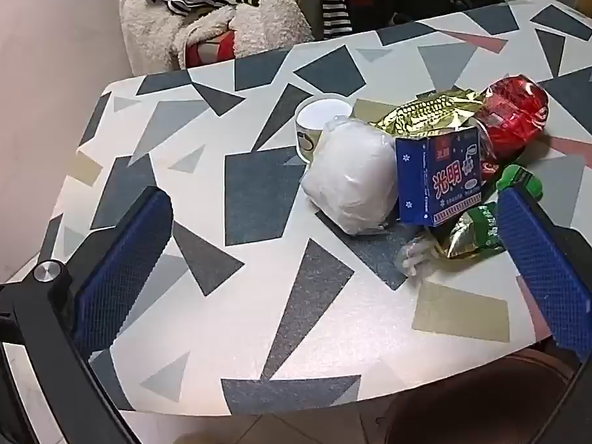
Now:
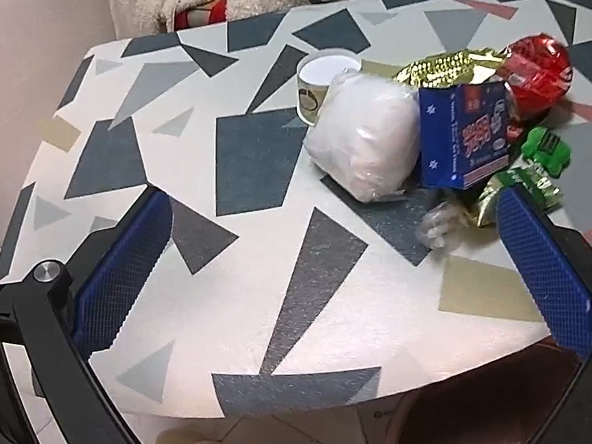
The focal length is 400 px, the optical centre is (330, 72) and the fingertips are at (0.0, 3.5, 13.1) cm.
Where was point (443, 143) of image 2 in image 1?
[417, 187]
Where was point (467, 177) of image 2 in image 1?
[438, 216]
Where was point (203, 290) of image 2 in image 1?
[214, 309]
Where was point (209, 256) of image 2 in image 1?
[219, 280]
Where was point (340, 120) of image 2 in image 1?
[330, 165]
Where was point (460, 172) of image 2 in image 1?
[431, 211]
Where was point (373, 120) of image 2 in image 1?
[356, 166]
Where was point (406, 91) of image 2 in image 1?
[385, 141]
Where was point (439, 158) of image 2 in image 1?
[413, 199]
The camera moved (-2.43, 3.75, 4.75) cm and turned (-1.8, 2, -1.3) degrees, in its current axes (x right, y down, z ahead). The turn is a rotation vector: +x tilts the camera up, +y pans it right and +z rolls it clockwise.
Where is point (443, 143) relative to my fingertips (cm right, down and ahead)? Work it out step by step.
Same point in image 1: (417, 187)
Lens distortion: small
With the camera's turn undone = (417, 187) rotated by (1.8, -2, 1.3) degrees = (399, 175)
Parallax in x = 399 − 443 = -44 px
Pixels from centre = 399 − 330 = 69 px
Depth = (focal length × move right − pixels from centre × move ahead) ÷ parallax = (400 × (-2.43) − 69 × 4.75) ÷ (-44) = (-972 − 327.75) ÷ (-44) = -1299.75 ÷ (-44) = 29.5 cm
Right of the camera ≈ 8.7 cm
Down from the camera ≈ 5.5 cm
Offset = (right, down, depth) − fingertips = (8.7, 5.5, 29.5) − (0.0, 3.5, 13.1) = (8.7, 2.0, 16.4) cm
Between the fingers? no
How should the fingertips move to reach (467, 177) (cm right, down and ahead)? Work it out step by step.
Same point in image 1: (438, 216)
Lens distortion: large, but it has little effect on this depth
With the camera's turn undone = (438, 216) rotated by (1.8, -2, 1.3) degrees = (419, 203)
Parallax in x = 419 − 467 = -48 px
Pixels from centre = 419 − 330 = 89 px
Depth = (focal length × move right − pixels from centre × move ahead) ÷ parallax = (400 × (-2.43) − 89 × 4.75) ÷ (-48) = (-972 − 422.75) ÷ (-48) = -1394.75 ÷ (-48) = 29.1 cm
Right of the camera ≈ 10.7 cm
Down from the camera ≈ 8.2 cm
Offset = (right, down, depth) − fingertips = (10.7, 8.2, 29.1) − (0.0, 3.5, 13.1) = (10.7, 4.7, 16.0) cm
Between the fingers? no
